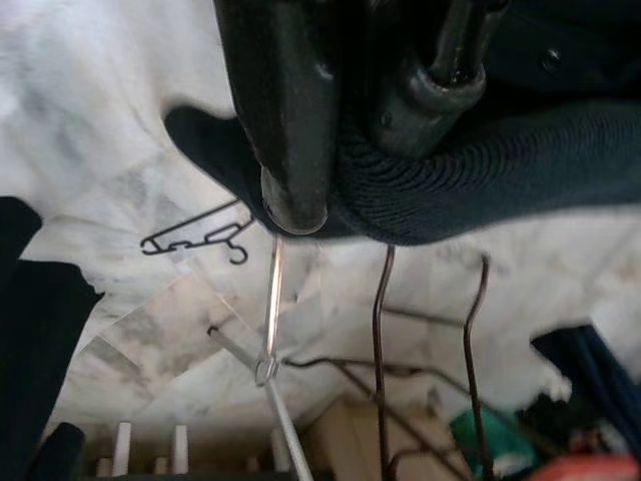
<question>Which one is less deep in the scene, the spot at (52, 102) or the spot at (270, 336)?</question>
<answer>Should be the spot at (52, 102).</answer>
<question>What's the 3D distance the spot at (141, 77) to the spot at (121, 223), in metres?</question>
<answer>Looks like 0.319 metres.</answer>
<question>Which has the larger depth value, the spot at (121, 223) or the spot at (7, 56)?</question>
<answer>The farther one is the spot at (121, 223).</answer>
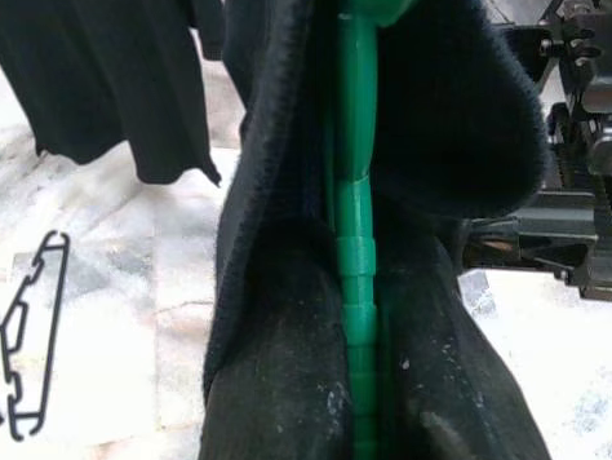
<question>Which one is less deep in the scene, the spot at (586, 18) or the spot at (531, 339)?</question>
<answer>Should be the spot at (586, 18).</answer>
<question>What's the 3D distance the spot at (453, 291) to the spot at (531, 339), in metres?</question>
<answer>Looks like 0.911 metres.</answer>
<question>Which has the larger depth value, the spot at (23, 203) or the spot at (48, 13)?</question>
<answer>The farther one is the spot at (23, 203).</answer>
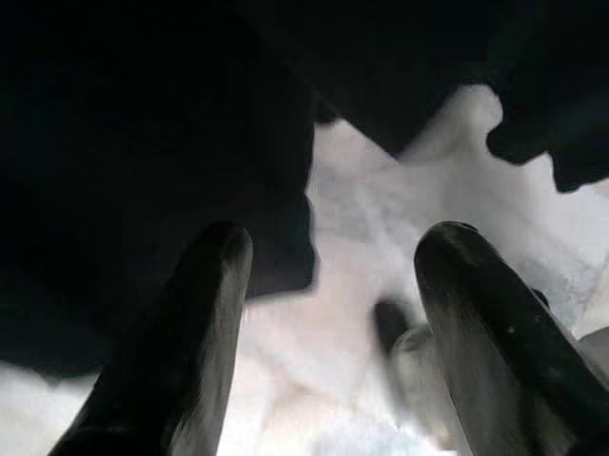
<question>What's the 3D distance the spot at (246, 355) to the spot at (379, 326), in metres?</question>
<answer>Looks like 0.214 metres.</answer>
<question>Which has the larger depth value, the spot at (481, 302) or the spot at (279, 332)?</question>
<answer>The farther one is the spot at (279, 332).</answer>
